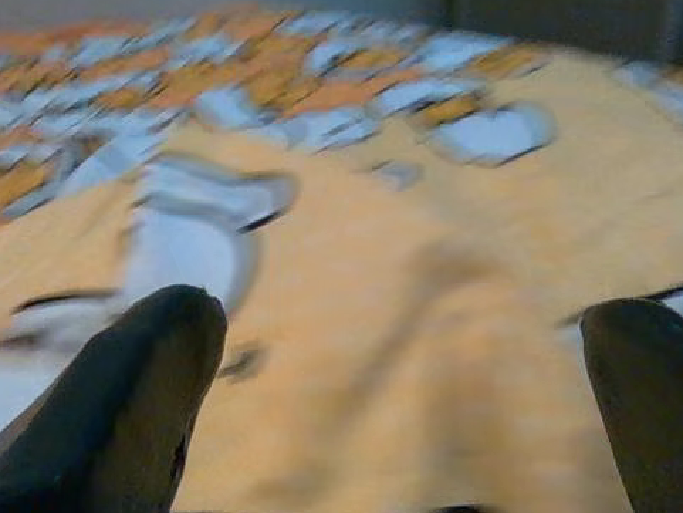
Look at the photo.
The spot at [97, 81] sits 33.9 inches from the camera.
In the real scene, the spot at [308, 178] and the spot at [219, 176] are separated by 2.5 inches, point to point.
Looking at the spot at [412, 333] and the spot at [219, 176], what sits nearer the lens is the spot at [412, 333].
